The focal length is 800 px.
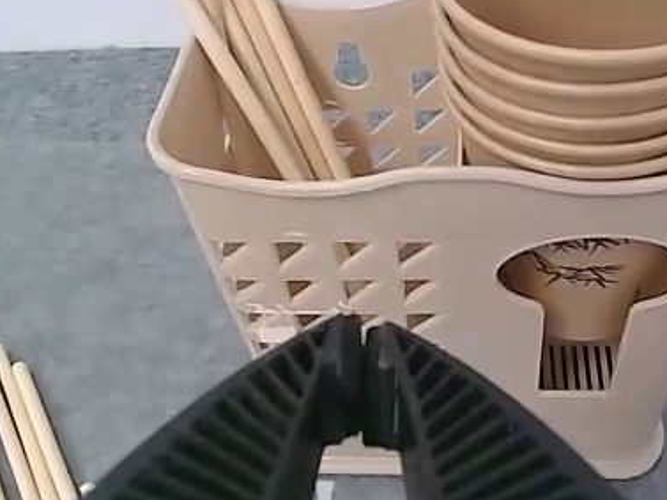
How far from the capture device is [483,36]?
15.4 centimetres

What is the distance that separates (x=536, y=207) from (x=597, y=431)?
122mm

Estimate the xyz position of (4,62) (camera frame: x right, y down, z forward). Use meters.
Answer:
(-0.199, -0.115, 0.508)

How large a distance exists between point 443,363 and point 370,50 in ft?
0.466

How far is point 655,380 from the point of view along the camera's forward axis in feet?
0.781

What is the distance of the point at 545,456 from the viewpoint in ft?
0.309

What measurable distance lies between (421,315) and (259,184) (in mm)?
66

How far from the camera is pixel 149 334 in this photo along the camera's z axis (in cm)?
35.9

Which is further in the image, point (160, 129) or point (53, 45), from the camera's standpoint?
point (53, 45)

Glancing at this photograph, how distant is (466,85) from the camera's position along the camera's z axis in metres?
0.173

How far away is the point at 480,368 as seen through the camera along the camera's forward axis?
240 mm

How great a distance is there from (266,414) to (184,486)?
0.016 m

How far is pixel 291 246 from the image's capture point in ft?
0.677

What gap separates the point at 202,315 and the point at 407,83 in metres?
0.162

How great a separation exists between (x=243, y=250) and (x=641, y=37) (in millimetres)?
117

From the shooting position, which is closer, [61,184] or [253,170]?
[253,170]

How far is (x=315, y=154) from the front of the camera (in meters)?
0.246

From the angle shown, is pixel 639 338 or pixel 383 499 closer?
pixel 639 338

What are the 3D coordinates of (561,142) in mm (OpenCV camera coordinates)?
(49, -23, 166)

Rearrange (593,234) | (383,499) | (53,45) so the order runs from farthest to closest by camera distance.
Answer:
(53,45) → (383,499) → (593,234)

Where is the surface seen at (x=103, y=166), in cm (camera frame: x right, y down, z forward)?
(-11.9, -4.4, 43.2)

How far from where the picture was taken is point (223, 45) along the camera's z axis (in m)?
0.223

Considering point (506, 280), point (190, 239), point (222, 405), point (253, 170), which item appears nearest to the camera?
point (222, 405)
